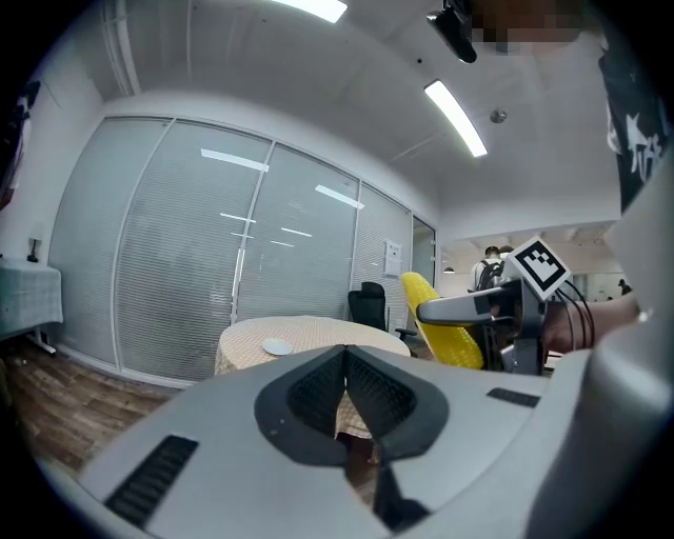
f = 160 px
> I want to know how far pixel (334,260) is from the camera. Answer in feet. Round it.
The depth is 5 feet.
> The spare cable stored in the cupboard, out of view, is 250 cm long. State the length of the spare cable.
The spare cable is 250 cm long.
> Determine the distance from pixel (289,164) to the plate seen at (278,347). Answer in feet. Round it.
5 feet or so.
> Judging by depth only, is pixel (334,271) nearer to the viewer than the plate seen at (278,347)? Reply YES or NO.
NO.
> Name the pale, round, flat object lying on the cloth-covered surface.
A plate
> Which is the far one, the point seen at (442,332) or pixel (289,164)?
The more distant is pixel (289,164).
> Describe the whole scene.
A wide-angle view shows an indoor room with glass partition walls fitted with blinds, a wood-look floor and bright strip lights overhead. A round table with a patterned cloth stands ahead, with a black office chair and a yellow-backed chair near it. A gripper with dark jaws fills the foreground, and a person is partly visible at the right beside another device bearing a black-and-white square marker.
